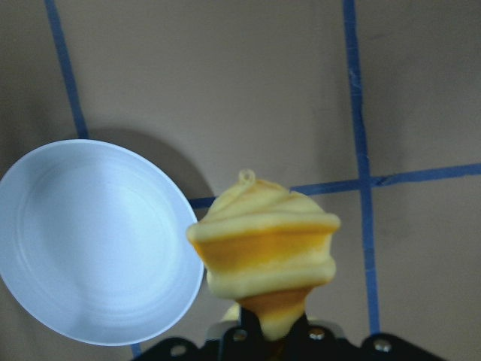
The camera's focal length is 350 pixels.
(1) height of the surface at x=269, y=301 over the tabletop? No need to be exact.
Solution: approximately 8 inches
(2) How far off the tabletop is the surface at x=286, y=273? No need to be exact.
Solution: approximately 8 inches
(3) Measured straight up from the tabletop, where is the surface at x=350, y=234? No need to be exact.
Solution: approximately 0 inches
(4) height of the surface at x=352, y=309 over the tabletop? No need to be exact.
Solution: approximately 0 inches
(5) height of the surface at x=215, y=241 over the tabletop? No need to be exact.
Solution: approximately 7 inches
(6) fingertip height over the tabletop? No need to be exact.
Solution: approximately 7 inches
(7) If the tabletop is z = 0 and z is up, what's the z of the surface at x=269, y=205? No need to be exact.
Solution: approximately 7 inches
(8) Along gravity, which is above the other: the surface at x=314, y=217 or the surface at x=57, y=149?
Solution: the surface at x=314, y=217
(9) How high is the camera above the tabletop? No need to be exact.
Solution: approximately 12 inches
